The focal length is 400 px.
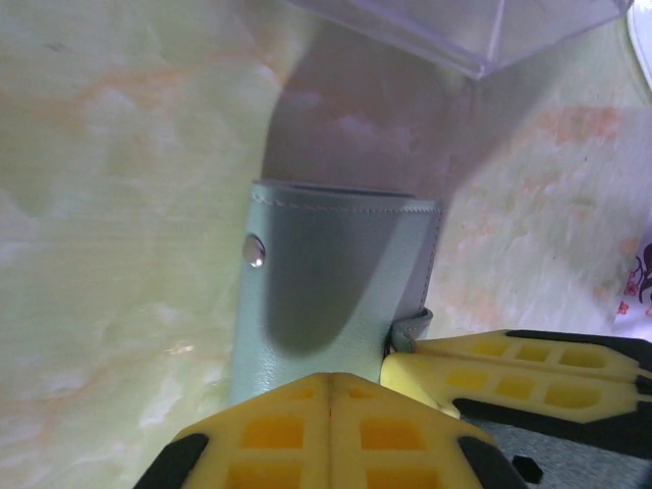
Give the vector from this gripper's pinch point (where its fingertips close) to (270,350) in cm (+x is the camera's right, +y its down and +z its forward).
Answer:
(-1.5, -0.4, 0.3)

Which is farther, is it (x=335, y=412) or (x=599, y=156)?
(x=599, y=156)

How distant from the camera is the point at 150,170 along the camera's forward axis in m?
0.083

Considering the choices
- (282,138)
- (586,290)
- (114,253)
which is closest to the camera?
(114,253)

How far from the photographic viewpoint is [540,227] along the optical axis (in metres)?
0.251

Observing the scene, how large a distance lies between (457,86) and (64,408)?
15.6 cm

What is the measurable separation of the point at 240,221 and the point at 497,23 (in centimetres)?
13.1

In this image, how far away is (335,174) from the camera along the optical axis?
120 mm

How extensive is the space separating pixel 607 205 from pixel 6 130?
1.388ft

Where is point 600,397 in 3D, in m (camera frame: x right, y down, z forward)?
(0.060, 0.033, 0.086)

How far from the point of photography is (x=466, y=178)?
0.173 m

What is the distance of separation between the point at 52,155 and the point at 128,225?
0.019 m

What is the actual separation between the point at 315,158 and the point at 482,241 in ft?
0.398

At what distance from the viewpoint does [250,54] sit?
92mm

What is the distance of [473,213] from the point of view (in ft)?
0.607

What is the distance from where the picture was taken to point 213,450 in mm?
60

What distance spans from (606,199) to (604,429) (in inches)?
13.49

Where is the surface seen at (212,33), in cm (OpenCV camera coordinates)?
(-2.4, -4.5, 8.5)

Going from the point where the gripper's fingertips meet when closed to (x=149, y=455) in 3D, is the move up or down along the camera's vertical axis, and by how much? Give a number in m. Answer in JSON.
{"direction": "down", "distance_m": 0.024}

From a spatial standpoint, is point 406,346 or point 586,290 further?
point 586,290

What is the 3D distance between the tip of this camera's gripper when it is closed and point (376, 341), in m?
0.031

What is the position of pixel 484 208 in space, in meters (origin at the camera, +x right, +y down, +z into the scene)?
(0.076, -0.017, 0.192)

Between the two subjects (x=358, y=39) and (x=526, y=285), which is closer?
(x=358, y=39)

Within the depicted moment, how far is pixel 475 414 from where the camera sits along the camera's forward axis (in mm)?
87

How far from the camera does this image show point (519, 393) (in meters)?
0.094

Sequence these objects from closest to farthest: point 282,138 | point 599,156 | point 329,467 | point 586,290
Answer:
1. point 329,467
2. point 282,138
3. point 599,156
4. point 586,290

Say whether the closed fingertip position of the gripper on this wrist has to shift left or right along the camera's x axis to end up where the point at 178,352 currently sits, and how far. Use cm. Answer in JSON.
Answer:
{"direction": "left", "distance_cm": 3.8}
